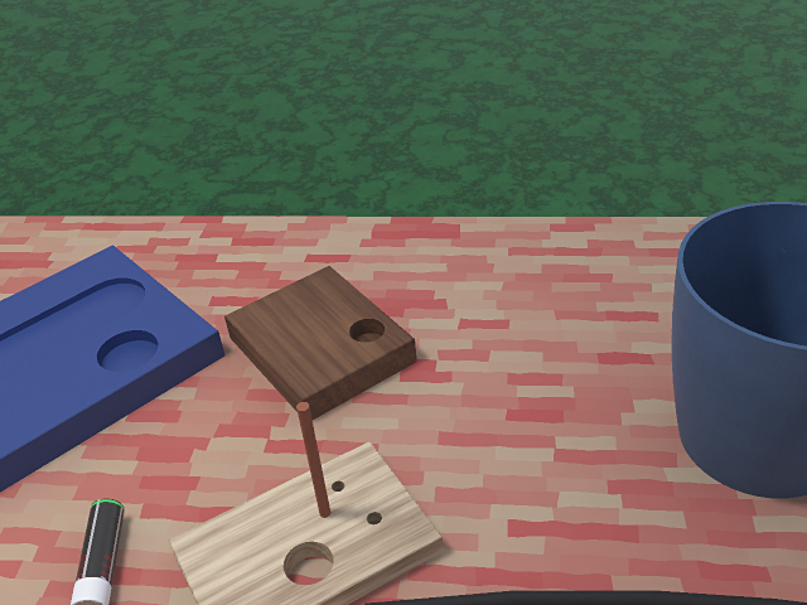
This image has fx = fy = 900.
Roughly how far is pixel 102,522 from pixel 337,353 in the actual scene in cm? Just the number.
13.3

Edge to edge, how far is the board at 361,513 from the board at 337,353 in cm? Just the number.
3.5

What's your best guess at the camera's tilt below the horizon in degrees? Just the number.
40

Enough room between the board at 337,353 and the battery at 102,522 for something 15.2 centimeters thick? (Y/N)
N

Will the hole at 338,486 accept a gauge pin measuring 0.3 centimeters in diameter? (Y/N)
Y

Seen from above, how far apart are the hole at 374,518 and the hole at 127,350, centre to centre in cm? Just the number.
16.5

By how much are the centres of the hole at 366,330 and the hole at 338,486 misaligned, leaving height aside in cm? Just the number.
9.5

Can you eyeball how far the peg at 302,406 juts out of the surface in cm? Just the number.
6.5

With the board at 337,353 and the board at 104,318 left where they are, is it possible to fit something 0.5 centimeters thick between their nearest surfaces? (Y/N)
Y

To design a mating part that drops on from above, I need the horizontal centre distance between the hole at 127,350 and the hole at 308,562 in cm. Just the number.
16.1

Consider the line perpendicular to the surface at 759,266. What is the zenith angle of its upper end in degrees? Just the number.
85

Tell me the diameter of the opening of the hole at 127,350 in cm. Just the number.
3.1

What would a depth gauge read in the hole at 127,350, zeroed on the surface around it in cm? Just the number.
0.7

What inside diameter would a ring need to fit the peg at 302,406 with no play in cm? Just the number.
0.5

